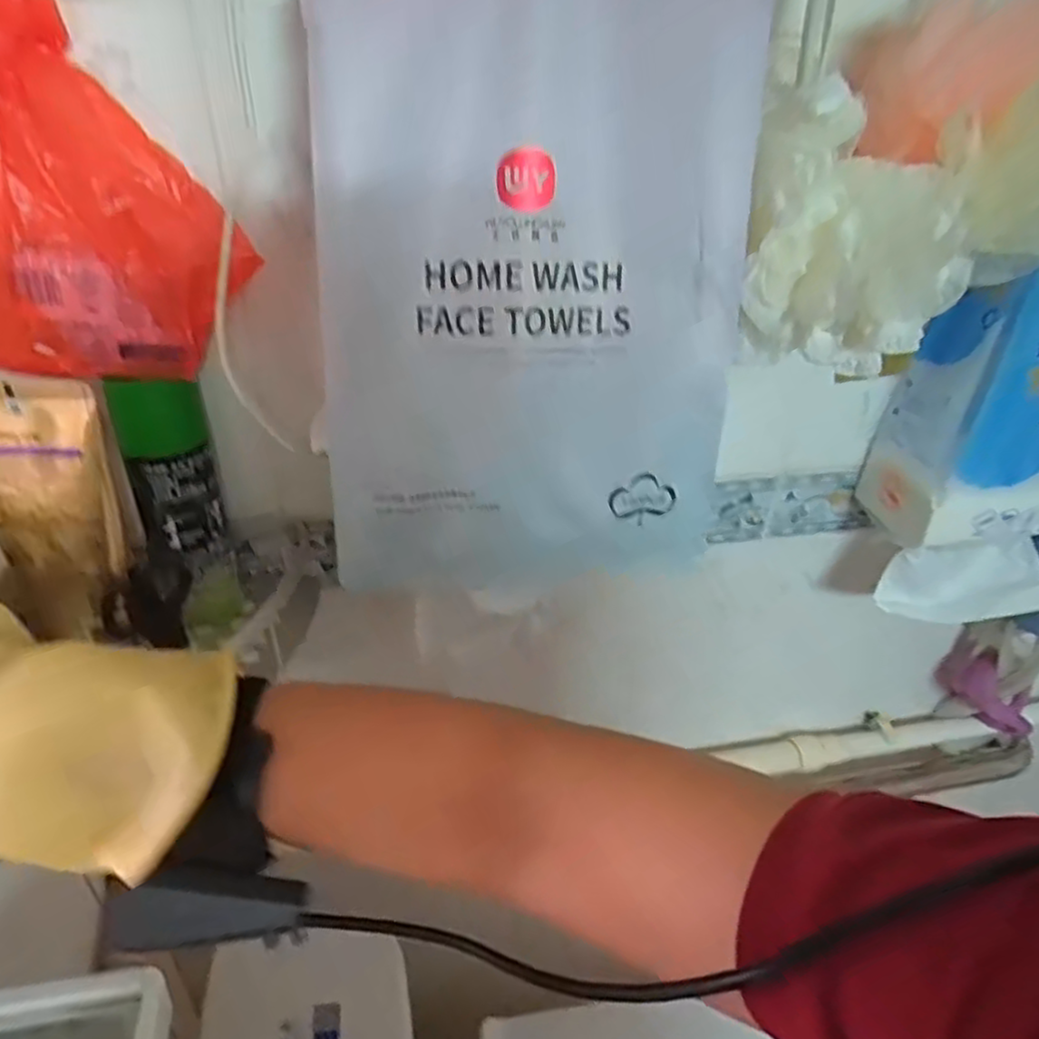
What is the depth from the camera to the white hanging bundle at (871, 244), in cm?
36.5
